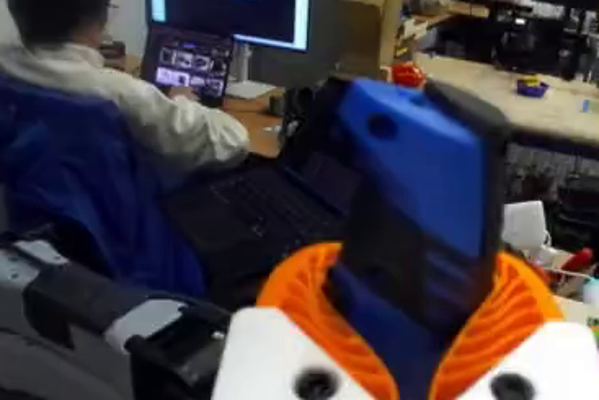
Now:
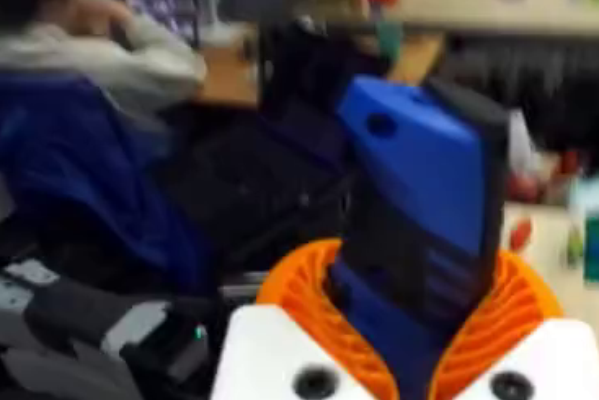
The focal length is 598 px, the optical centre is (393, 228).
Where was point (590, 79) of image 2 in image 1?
[595, 190]
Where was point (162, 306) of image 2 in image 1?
[177, 304]
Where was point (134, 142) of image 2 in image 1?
[145, 175]
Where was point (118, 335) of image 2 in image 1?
[125, 327]
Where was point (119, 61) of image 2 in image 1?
[148, 95]
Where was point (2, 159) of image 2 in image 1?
[11, 168]
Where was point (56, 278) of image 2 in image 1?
[65, 261]
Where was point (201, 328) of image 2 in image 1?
[218, 334]
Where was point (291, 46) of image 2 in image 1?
[318, 108]
